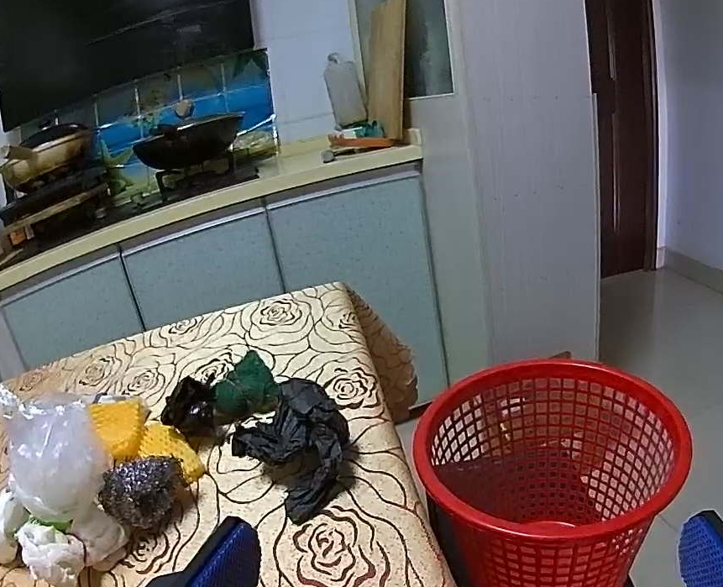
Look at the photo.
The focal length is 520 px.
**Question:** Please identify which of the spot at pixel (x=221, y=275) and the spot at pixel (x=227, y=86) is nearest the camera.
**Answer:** The spot at pixel (x=221, y=275)

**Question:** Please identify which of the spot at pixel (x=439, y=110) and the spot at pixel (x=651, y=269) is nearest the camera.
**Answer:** The spot at pixel (x=439, y=110)

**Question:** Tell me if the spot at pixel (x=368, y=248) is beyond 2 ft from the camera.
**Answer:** Yep

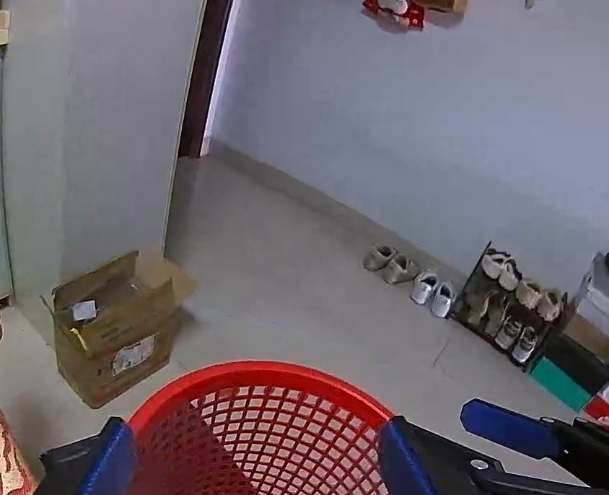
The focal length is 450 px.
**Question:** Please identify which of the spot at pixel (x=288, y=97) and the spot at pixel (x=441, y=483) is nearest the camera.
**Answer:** The spot at pixel (x=441, y=483)

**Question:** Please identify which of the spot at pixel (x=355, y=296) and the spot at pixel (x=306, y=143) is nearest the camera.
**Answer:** The spot at pixel (x=355, y=296)

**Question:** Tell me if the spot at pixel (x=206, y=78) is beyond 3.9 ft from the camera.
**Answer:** Yep

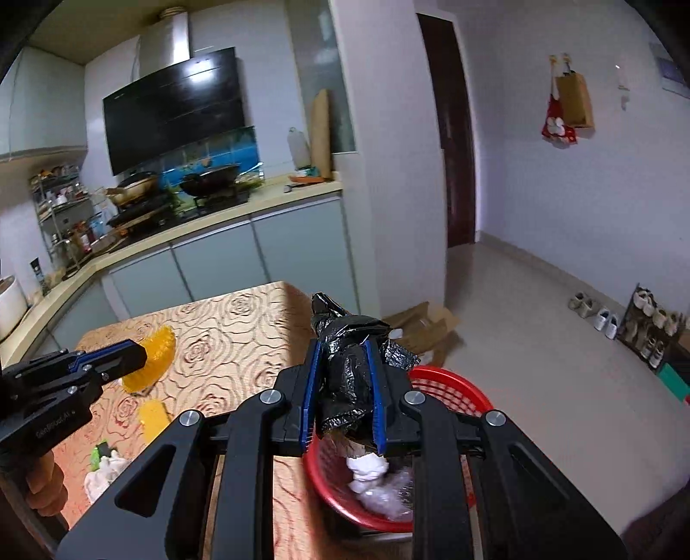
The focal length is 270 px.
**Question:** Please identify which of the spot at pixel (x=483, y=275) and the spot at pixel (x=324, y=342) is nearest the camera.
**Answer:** The spot at pixel (x=324, y=342)

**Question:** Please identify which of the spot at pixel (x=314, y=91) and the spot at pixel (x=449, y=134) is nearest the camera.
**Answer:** The spot at pixel (x=314, y=91)

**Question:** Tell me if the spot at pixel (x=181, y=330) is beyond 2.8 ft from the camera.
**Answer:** Nope

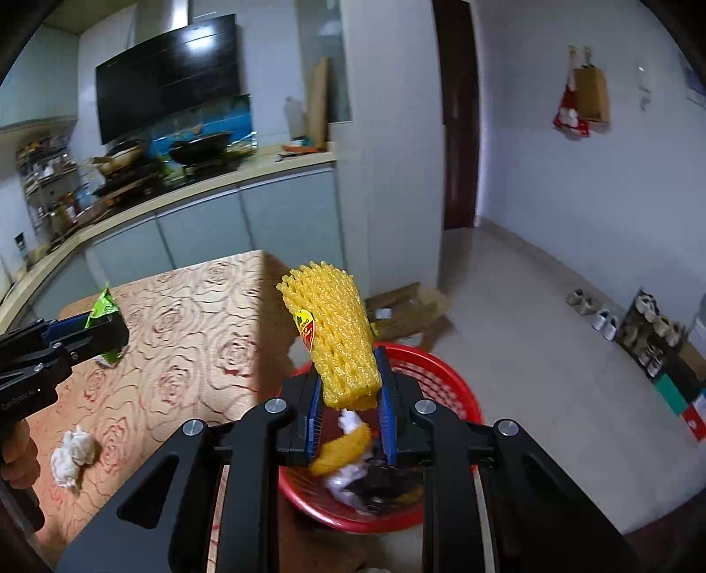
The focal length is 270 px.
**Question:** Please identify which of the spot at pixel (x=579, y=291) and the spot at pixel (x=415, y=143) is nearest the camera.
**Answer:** The spot at pixel (x=415, y=143)

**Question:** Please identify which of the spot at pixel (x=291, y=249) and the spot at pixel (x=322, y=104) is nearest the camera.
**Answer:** The spot at pixel (x=322, y=104)

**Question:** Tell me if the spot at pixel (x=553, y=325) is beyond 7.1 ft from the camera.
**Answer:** Nope

